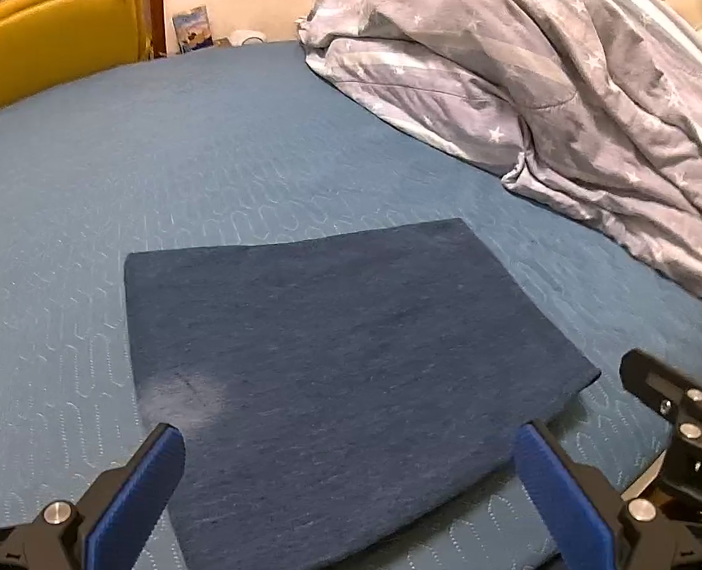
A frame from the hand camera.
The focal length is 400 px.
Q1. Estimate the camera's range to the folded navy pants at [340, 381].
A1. 10.5 inches

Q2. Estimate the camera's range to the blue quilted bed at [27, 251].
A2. 15.8 inches

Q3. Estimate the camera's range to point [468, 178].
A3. 23.0 inches

